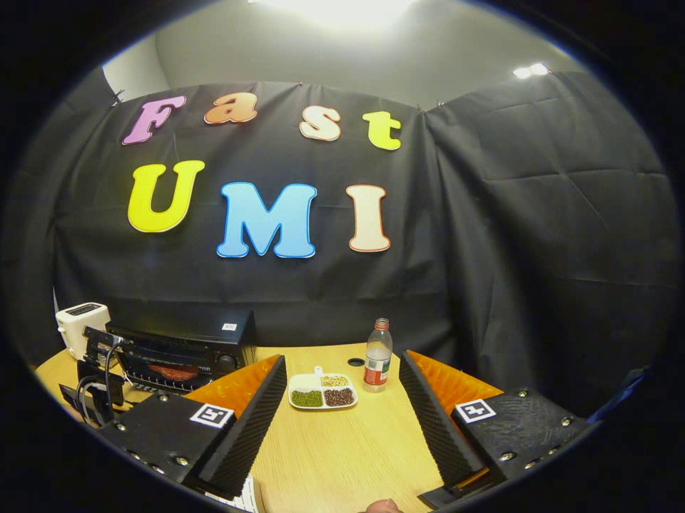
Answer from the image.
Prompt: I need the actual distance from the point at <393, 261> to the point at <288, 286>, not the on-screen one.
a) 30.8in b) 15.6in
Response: b) 15.6in

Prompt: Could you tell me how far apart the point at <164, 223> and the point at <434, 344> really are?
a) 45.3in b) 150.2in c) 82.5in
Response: a) 45.3in

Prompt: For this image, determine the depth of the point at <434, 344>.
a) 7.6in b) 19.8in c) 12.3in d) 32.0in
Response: d) 32.0in

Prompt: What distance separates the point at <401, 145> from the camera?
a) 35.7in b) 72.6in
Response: a) 35.7in

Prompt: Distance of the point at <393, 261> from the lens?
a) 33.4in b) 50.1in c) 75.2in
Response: a) 33.4in

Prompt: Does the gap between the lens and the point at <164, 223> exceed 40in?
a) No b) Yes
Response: a) No

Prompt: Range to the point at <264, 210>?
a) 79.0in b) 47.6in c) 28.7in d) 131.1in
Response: c) 28.7in

